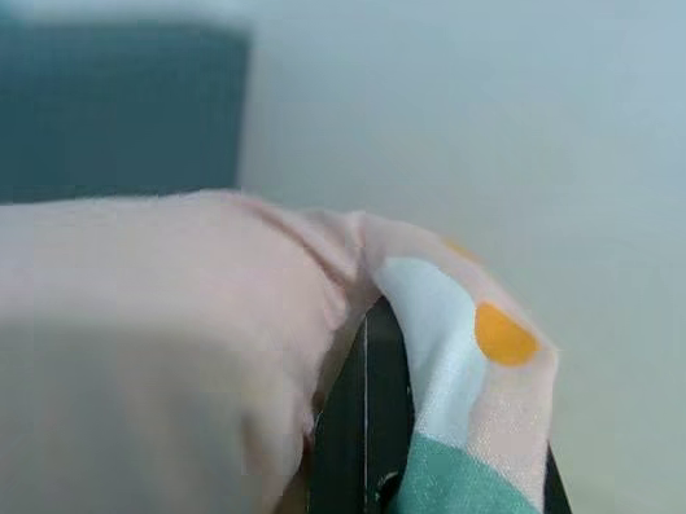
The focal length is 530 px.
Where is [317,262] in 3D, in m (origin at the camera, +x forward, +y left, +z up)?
(0.109, 0.005, -0.001)

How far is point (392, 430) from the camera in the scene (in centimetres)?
6.9

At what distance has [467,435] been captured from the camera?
66 mm

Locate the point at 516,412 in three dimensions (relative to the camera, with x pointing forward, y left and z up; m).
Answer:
(0.069, -0.023, -0.021)

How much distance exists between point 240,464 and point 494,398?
0.128ft

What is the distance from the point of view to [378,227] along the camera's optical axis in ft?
0.350

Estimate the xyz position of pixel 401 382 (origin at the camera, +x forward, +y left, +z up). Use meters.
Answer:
(0.076, -0.009, -0.018)

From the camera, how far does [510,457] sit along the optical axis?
0.212 ft

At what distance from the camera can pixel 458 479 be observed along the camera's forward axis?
63 mm

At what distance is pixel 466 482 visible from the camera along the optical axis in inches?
2.48

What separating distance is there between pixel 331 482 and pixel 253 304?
1.60 inches

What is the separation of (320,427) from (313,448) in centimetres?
1.2

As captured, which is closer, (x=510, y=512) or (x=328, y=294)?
(x=510, y=512)

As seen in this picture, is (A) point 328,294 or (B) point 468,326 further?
(A) point 328,294

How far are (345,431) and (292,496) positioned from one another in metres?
0.016

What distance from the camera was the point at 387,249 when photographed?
10.2cm

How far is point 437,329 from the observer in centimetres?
8.0

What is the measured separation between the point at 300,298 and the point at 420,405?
0.040 meters

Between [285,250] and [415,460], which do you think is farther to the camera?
[285,250]

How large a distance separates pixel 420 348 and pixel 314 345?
0.025 metres

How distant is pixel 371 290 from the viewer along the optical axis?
0.341 feet
